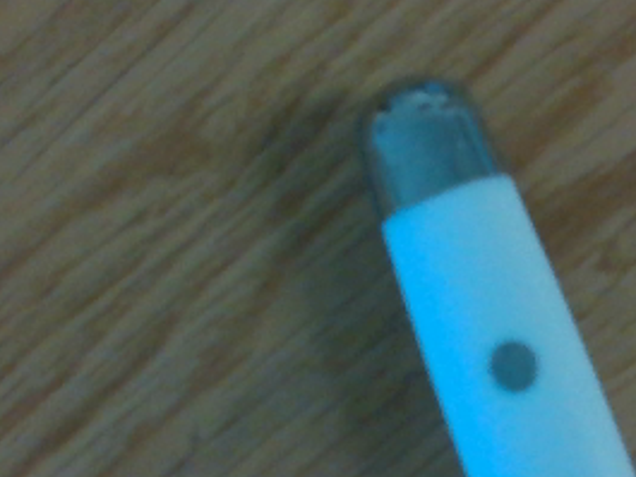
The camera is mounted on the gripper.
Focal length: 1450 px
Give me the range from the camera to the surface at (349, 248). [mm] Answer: I'd estimate 163 mm.
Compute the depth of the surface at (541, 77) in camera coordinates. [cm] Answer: It's roughly 17 cm from the lens.
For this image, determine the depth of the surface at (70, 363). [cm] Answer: Roughly 16 cm from the viewpoint.
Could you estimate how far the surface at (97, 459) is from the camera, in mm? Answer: Roughly 161 mm from the viewpoint.
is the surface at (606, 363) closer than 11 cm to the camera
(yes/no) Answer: No
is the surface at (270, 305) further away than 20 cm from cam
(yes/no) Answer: No
